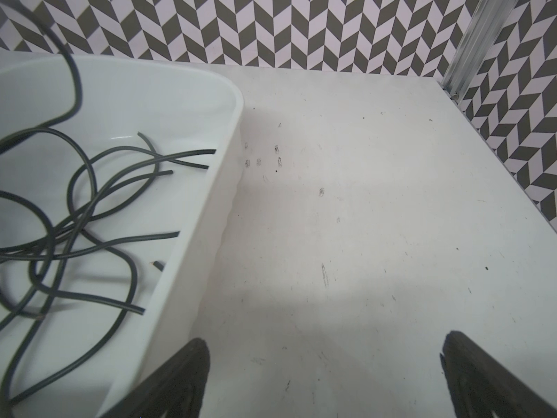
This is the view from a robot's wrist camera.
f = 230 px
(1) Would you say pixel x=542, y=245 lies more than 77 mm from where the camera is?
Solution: Yes.
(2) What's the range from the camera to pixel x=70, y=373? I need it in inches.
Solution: Looks like 6.0 in.
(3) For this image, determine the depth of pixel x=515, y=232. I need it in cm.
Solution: Maybe 19.9 cm.
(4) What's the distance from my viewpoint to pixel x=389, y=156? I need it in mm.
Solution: 269 mm.
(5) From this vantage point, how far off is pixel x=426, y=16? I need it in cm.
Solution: The depth is 35.1 cm.
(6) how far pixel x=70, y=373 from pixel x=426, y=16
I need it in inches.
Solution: Somewhere around 22.0 in.
